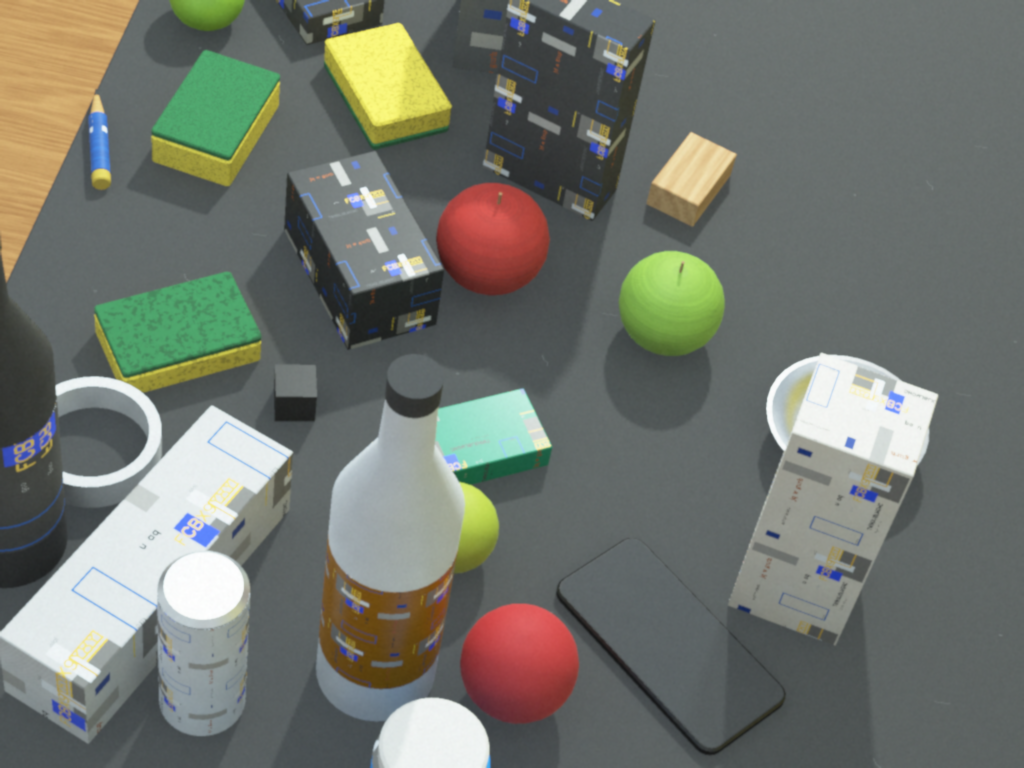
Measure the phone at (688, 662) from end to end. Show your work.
True size ≈ 15.5 cm
Opposite edges: (593, 560), (750, 729)
Size in pixels = sqrt((750 - 593)^2 + (729 - 560)^2) = 231 px
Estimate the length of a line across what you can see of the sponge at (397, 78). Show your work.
True size ≈ 7.2 cm
Opposite edges: (348, 108), (425, 63)
Size in pixels = sqrt((425 - 348)^2 + (108 - 63)^2) = 89 px
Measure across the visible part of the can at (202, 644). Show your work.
True size ≈ 5.2 cm
Opposite edges: (158, 644), (247, 644)
Size in pixels = 247 - 158 = 89 px
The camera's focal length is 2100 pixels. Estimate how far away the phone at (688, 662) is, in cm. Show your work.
Distance from the camera = focal length * true size / size in pixels = 2100 * 15.5 / 231 = 140.9 cm
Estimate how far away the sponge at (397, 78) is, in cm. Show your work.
Distance from the camera = focal length * true size / size in pixels = 2100 * 7.2 / 89 = 169.9 cm
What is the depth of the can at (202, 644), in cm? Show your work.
Distance from the camera = focal length * true size / size in pixels = 2100 * 5.2 / 89 = 122.7 cm
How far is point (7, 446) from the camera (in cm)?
122.9
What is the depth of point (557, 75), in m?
1.519
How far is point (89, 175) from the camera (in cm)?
157.2
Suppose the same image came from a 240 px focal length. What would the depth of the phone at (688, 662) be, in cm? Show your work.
Distance from the camera = focal length * true size / size in pixels = 240 * 15.5 / 231 = 16.1 cm
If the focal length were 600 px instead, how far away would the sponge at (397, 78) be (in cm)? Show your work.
Distance from the camera = focal length * true size / size in pixels = 600 * 7.2 / 89 = 48.5 cm
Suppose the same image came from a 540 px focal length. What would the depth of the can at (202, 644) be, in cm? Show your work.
Distance from the camera = focal length * true size / size in pixels = 540 * 5.2 / 89 = 31.6 cm
